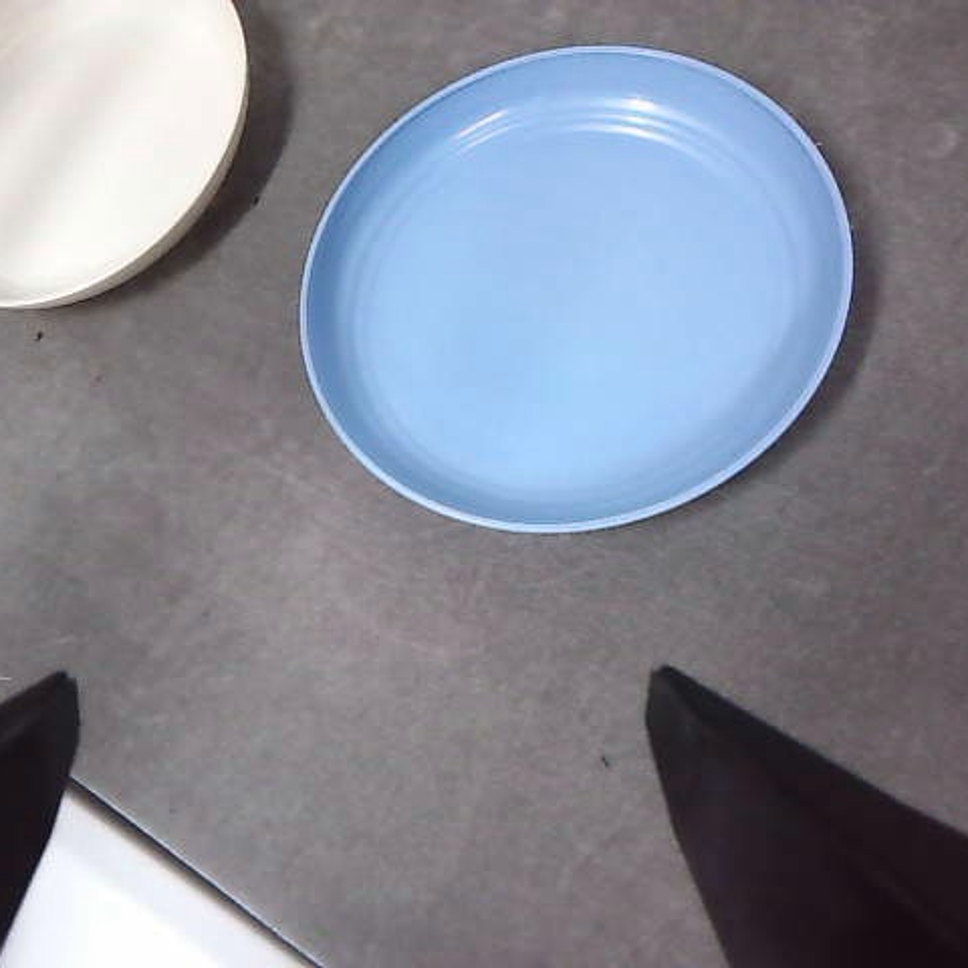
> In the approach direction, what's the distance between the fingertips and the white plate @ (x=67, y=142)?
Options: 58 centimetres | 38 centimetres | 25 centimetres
38 centimetres
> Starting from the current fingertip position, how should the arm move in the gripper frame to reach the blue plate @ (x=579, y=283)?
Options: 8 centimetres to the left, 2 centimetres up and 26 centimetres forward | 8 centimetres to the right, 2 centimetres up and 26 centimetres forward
8 centimetres to the right, 2 centimetres up and 26 centimetres forward
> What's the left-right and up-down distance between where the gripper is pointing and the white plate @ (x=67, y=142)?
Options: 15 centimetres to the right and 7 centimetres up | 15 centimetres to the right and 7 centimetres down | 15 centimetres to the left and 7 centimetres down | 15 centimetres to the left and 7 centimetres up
15 centimetres to the left and 7 centimetres up
